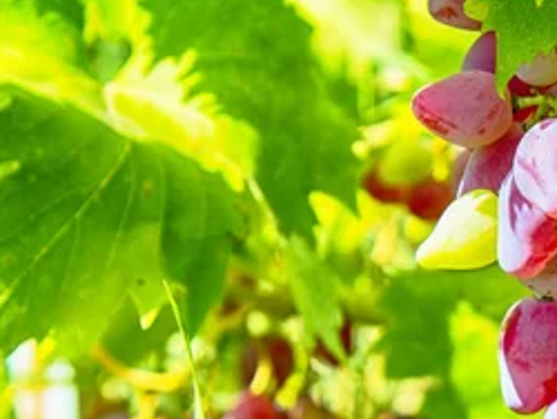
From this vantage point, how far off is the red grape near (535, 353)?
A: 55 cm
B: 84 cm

A

